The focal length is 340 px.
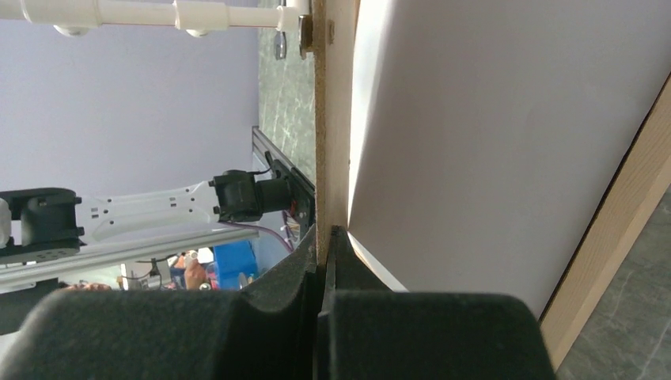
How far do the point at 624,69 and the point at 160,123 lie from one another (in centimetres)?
82.7

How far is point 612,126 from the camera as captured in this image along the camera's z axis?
190 millimetres

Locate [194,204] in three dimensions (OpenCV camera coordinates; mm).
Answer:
(-238, 26, 552)

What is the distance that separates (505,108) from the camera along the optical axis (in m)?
0.248

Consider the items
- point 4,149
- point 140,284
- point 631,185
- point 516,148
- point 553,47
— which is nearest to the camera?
point 631,185

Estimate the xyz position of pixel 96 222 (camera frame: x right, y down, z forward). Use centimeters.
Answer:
(-35.2, 4.9, 48.6)

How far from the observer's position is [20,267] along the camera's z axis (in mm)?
842

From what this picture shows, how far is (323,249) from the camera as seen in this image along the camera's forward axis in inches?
4.23

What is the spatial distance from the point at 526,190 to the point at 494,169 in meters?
0.030

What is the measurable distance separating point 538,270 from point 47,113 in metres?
0.871

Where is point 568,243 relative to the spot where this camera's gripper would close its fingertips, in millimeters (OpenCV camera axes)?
(153, 17, 71)

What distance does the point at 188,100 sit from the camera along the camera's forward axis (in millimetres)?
786

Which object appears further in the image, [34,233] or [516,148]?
[34,233]

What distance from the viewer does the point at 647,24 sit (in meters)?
0.172

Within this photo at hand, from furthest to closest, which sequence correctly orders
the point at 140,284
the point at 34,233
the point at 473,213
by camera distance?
1. the point at 140,284
2. the point at 34,233
3. the point at 473,213

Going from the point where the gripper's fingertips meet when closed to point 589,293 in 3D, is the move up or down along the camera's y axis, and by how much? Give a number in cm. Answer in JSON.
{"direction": "down", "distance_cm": 4.7}

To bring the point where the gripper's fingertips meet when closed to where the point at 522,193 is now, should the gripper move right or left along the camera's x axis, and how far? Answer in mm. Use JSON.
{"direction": "right", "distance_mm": 135}

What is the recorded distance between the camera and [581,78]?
0.659 feet

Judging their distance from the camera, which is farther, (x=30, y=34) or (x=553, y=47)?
(x=30, y=34)

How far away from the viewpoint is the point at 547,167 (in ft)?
0.743

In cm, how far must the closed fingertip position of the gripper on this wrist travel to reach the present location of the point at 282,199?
49.9

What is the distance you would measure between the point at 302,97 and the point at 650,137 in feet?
1.573

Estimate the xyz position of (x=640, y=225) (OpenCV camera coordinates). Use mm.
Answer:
(163, 20, 185)

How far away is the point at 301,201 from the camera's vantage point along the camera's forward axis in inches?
24.33

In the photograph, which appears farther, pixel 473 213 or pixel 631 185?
pixel 473 213

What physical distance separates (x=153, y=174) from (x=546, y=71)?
837 millimetres

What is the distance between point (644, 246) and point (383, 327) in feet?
0.732
